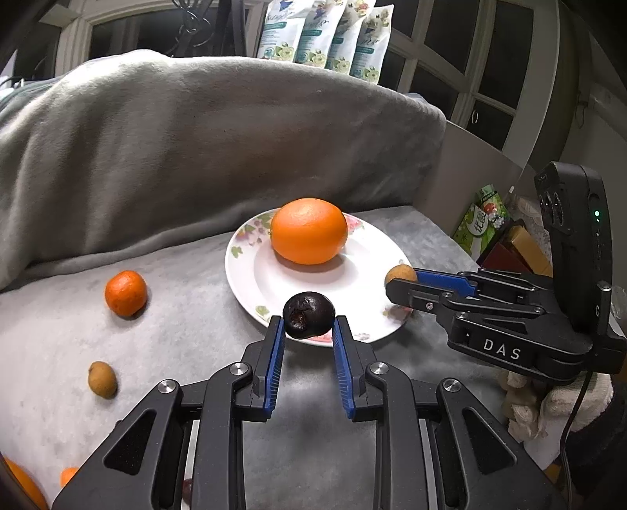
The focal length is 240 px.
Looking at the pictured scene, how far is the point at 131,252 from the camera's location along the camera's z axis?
21.2 cm

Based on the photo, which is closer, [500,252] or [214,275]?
[214,275]

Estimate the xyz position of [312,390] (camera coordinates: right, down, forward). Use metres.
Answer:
(0.003, 0.092, 0.154)

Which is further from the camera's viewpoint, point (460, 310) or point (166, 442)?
point (460, 310)

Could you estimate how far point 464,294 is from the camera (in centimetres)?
15.2

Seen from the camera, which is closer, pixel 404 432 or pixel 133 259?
pixel 404 432

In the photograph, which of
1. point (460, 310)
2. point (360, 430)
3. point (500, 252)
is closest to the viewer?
point (460, 310)

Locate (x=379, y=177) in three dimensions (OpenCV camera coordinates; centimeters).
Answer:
(10.7, -12.6, 33.8)

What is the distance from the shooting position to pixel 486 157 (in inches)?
18.68

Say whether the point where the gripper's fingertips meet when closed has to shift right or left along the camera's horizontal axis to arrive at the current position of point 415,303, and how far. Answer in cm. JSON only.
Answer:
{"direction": "right", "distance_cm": 6.8}

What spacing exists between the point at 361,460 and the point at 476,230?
2.323 ft

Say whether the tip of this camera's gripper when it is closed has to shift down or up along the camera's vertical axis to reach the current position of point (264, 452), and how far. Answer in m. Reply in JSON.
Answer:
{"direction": "down", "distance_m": 0.086}

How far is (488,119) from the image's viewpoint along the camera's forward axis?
117.9 cm

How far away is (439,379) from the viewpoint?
16.6 cm

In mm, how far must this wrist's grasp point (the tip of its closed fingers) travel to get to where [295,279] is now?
100

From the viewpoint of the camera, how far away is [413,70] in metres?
0.94

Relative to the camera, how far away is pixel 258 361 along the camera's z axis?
0.09 meters

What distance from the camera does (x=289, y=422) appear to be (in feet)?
0.44

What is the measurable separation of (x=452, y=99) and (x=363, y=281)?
1.85m

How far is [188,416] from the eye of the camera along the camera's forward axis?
0.06 m

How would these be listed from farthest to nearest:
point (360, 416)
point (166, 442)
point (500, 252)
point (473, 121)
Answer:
point (473, 121) > point (500, 252) > point (360, 416) > point (166, 442)

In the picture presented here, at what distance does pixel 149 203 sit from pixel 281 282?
15.5 centimetres

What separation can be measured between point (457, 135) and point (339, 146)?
0.986 ft

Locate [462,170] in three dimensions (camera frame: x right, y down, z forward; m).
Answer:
(0.366, -0.216, 0.460)

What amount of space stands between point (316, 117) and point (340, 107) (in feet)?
0.11

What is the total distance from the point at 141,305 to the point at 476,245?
0.79m

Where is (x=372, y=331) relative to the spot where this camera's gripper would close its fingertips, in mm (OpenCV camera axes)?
(48, 18, 42)
